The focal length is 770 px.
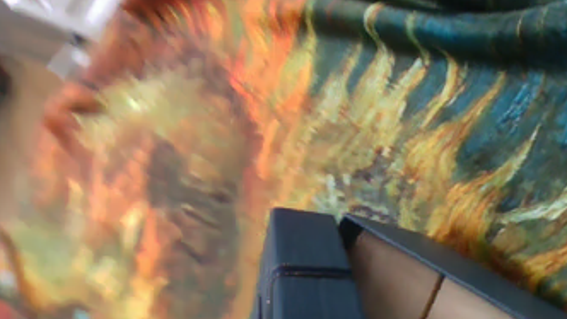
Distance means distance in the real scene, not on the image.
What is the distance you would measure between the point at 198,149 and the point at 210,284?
11.3 centimetres

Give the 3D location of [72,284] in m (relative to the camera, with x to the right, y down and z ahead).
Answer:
(-0.185, 0.110, 0.698)

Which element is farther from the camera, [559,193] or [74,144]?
[74,144]

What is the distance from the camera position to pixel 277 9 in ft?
1.892

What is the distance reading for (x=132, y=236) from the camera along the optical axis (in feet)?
2.142

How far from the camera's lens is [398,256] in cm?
37.8

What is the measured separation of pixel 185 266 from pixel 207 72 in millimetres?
159

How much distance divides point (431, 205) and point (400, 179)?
0.030 m

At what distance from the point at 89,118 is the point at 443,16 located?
0.420m

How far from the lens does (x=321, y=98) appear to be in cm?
53.2

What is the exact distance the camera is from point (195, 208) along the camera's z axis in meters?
0.602

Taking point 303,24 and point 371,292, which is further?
point 303,24

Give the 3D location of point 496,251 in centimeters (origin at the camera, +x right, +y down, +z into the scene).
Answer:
(11.1, 4.8, 39.8)

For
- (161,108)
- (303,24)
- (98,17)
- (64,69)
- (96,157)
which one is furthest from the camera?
(64,69)

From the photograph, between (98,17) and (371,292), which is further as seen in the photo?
(98,17)

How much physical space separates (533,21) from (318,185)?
19.1cm

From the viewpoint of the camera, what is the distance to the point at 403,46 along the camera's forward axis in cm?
47.6

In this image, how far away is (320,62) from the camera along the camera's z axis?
542 mm

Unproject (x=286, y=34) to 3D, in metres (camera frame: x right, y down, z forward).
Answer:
(0.002, -0.093, 0.573)

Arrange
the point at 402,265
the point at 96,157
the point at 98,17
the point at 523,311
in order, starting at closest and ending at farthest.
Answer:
the point at 523,311
the point at 402,265
the point at 96,157
the point at 98,17

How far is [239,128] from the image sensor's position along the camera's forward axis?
0.589 metres

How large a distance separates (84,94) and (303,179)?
302mm

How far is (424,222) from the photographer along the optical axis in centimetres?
44.3
